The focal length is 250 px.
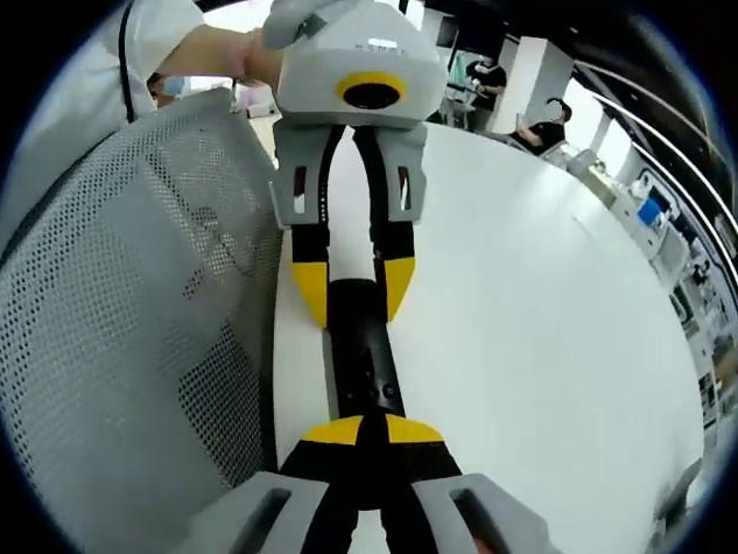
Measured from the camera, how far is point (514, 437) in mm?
128

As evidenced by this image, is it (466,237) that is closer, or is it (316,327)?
(316,327)

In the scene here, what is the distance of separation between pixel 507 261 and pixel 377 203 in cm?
18.3

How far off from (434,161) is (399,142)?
12.75 inches

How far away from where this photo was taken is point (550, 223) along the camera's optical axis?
13.74 inches

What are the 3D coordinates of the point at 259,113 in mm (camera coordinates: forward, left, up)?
(3032, 1725, 2664)

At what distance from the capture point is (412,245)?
0.158 metres

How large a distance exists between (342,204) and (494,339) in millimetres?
212

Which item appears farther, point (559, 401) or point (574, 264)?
point (574, 264)

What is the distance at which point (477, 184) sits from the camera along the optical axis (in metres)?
0.378

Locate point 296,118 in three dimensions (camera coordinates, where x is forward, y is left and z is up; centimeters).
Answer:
(10.9, 3.8, 8.6)

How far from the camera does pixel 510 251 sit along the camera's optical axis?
0.265 metres

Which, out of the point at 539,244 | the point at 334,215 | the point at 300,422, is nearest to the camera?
the point at 300,422

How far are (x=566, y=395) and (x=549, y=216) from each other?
0.356m

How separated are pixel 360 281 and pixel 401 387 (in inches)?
3.32

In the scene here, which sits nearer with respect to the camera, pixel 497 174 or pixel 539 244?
pixel 539 244

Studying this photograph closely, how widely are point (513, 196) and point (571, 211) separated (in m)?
0.232

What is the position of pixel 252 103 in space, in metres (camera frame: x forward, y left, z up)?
(2.891, 1.829, 2.832)

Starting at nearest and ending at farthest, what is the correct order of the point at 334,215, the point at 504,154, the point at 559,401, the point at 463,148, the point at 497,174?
1. the point at 559,401
2. the point at 334,215
3. the point at 497,174
4. the point at 463,148
5. the point at 504,154

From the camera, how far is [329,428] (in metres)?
0.087

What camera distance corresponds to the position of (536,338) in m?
0.187

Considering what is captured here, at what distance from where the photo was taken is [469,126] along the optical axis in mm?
1987

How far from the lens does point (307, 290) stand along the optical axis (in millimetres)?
154
